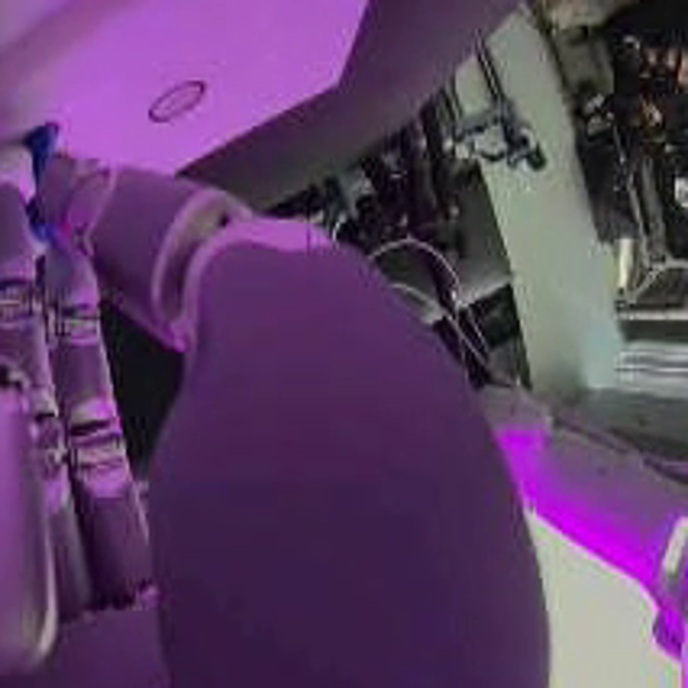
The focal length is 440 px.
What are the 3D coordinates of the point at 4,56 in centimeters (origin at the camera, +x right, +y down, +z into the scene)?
(-6.9, -5.3, 6.7)

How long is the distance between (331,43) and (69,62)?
5.04 inches

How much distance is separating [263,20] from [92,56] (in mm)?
62

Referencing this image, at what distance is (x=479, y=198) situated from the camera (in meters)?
1.645

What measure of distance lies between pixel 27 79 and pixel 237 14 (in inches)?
2.57

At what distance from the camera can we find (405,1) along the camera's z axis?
0.181 metres

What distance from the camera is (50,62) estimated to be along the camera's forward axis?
0.251 feet

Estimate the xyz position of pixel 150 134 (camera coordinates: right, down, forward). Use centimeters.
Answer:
(-7.1, -6.7, 15.2)

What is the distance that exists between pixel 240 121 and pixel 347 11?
7.6cm

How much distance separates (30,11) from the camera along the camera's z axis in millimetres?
63

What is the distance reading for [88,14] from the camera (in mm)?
74

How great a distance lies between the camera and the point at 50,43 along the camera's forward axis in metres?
0.073

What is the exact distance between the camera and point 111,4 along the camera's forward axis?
0.251 feet

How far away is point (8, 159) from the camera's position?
9.8 centimetres

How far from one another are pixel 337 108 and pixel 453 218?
0.384m

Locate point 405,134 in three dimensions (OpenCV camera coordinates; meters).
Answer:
(0.093, -0.221, 0.582)

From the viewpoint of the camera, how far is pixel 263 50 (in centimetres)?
15.0
